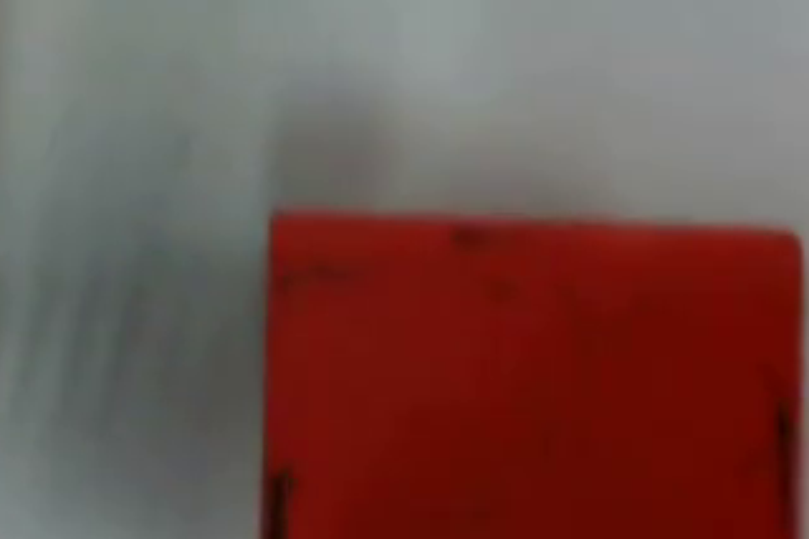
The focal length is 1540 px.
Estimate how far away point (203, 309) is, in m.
0.194
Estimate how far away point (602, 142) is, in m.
0.192
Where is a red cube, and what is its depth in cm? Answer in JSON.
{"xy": [532, 421], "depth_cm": 14.1}
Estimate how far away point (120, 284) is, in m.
0.194
